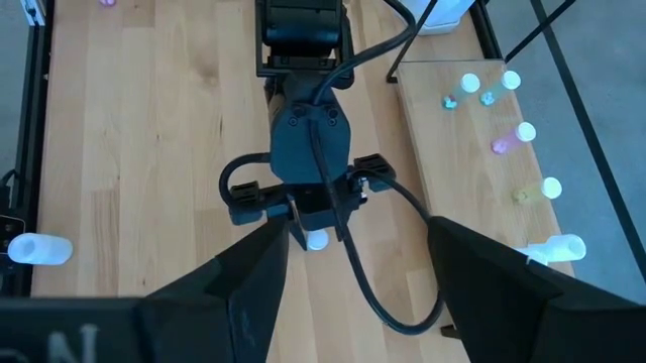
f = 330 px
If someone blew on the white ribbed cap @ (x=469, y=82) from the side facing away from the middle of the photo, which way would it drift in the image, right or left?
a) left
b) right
a
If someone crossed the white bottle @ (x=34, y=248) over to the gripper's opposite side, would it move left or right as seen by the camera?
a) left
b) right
b
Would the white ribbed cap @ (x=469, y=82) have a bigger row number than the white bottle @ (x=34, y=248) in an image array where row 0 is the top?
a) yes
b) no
b
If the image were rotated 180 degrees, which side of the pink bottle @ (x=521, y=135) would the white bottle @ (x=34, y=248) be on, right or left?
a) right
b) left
a
